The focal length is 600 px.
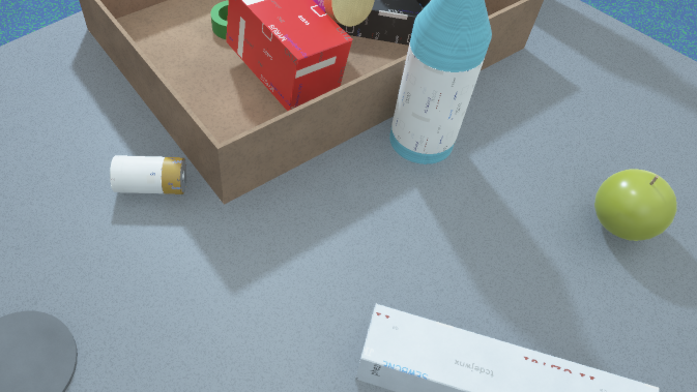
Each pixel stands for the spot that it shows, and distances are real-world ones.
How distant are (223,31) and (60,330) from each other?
1.205 ft

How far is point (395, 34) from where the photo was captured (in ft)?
2.233

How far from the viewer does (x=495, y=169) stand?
592 millimetres

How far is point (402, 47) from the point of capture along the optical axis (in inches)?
27.06

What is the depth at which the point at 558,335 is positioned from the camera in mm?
490

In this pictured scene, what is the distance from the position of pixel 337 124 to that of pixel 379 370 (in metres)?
0.237

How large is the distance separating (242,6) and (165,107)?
4.91 inches

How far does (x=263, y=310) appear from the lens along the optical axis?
0.476 m

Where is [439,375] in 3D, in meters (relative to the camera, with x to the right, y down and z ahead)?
(0.062, 0.123, 0.418)

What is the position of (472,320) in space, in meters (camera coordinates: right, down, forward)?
(0.099, 0.099, 0.491)

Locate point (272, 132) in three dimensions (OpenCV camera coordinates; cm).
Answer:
(-6.4, -5.4, 50.9)

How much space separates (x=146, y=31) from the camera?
26.22 inches

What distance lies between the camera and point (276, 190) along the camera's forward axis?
0.550m

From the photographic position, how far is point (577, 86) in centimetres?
67.6

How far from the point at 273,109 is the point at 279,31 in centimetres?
8.5

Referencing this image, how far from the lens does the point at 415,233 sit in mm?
537
